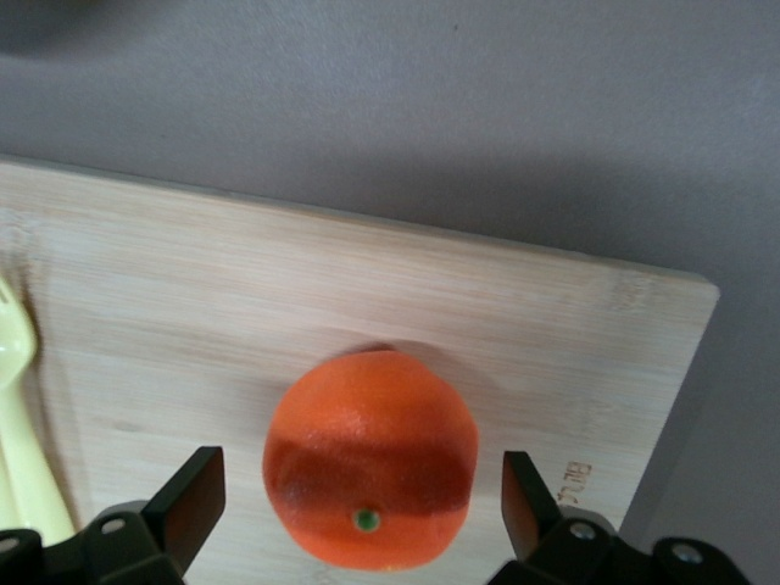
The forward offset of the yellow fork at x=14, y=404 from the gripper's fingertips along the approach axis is 3.8 centimetres.
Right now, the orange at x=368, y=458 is 2.5 centimetres from the gripper tips.
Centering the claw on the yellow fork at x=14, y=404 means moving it 15.3 centimetres left and 1.3 centimetres up.
